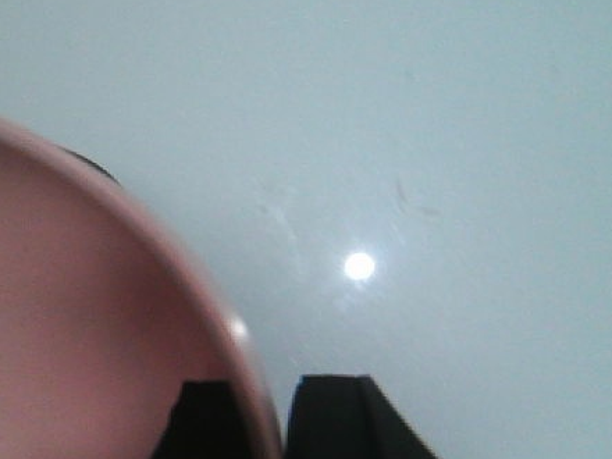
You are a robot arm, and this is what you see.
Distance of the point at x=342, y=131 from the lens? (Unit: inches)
Estimated at 16.5 inches.
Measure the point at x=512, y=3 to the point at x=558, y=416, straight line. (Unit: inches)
Somewhere around 11.4 inches.
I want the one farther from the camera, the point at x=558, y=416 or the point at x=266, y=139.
I think the point at x=266, y=139.
